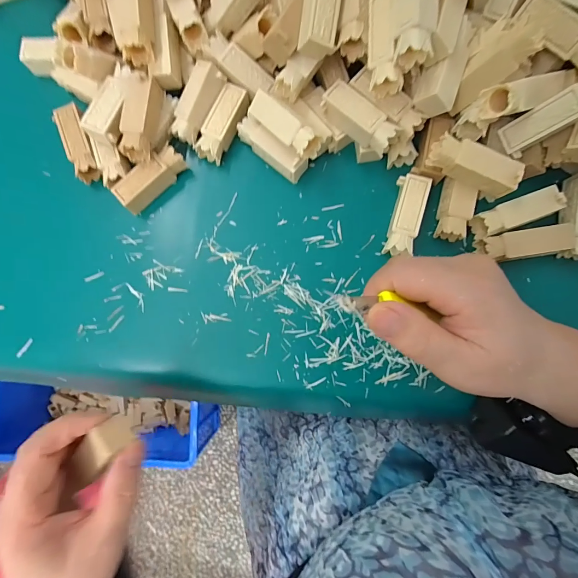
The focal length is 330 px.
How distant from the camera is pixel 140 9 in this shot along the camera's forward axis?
0.25 m

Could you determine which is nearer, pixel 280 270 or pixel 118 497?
pixel 118 497

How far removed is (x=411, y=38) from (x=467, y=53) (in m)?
0.06

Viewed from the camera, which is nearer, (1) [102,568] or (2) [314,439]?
(1) [102,568]

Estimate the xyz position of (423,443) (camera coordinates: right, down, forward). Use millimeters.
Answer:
(124, 142, 306)

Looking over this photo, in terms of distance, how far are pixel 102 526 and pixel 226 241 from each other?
201 mm

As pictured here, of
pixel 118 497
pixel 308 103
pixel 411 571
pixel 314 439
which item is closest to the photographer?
pixel 411 571

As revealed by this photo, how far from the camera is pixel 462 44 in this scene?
0.752 feet

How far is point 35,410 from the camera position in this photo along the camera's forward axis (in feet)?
3.00

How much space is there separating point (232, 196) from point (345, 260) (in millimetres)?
110

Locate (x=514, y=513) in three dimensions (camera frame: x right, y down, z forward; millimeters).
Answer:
(129, 129, 190)

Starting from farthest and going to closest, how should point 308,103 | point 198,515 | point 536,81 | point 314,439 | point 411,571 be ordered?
point 198,515, point 314,439, point 308,103, point 536,81, point 411,571

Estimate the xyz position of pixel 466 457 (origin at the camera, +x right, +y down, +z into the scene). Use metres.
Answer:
(0.160, 0.151, 0.298)

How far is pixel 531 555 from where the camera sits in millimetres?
164

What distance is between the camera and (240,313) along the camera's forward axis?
10.62 inches

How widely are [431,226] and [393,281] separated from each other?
0.12 meters

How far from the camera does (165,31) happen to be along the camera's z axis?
260mm

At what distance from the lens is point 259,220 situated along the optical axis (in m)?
0.28

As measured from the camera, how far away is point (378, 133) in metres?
0.24

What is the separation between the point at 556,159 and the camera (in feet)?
0.79

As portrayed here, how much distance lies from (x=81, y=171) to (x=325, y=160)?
0.20 m

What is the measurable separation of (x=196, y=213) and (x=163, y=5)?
0.16 m

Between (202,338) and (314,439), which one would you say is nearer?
(202,338)
